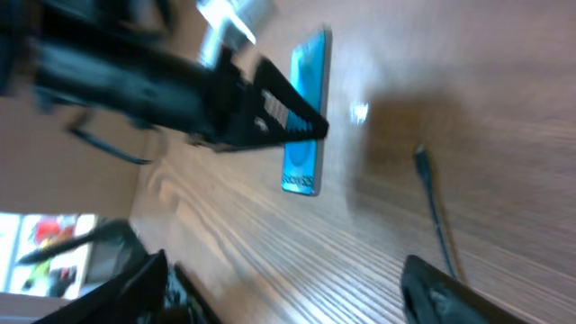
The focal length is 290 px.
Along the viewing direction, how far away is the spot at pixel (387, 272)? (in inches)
I'd estimate 10.8 in.
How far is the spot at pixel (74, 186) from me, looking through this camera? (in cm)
Looks like 79.8 cm.
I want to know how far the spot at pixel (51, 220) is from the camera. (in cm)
It's 204.5 cm away.
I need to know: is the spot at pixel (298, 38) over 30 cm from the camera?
Yes.
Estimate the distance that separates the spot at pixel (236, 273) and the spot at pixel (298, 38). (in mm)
Around 365 mm.
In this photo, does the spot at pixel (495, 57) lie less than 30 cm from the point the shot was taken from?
Yes.
